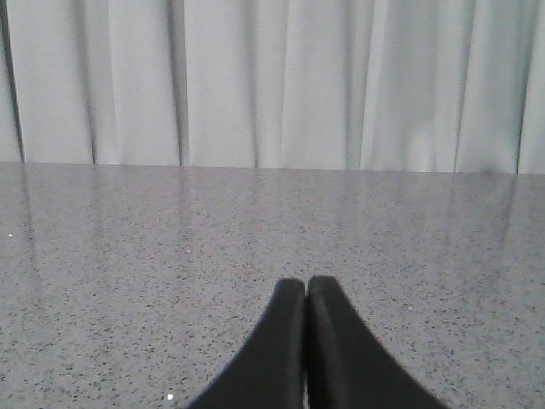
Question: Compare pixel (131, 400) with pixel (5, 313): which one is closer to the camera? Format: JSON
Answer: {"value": "pixel (131, 400)"}

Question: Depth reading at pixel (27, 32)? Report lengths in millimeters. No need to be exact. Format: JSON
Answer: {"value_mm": 702}

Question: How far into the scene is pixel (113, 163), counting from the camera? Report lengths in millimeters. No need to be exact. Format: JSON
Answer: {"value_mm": 762}

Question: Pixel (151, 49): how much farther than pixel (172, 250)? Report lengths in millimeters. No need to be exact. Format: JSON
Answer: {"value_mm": 230}

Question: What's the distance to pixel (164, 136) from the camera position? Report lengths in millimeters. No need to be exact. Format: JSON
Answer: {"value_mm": 745}

